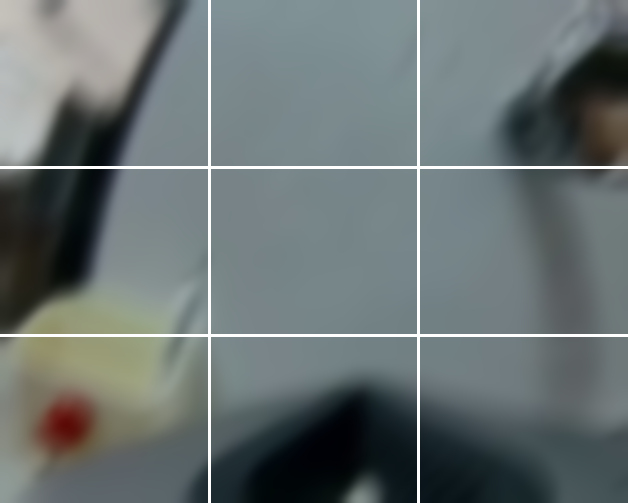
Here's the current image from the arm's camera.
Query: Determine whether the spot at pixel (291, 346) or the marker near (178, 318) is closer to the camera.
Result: The marker near (178, 318).
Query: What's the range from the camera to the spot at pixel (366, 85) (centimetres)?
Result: Around 30.2 centimetres.
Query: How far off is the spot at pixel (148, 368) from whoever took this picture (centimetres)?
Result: Around 22.4 centimetres.
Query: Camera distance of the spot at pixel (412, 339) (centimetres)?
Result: Around 31.0 centimetres.
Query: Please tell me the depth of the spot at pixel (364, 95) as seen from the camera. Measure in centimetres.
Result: Around 30.1 centimetres.
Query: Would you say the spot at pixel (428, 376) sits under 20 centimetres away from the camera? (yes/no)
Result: No.
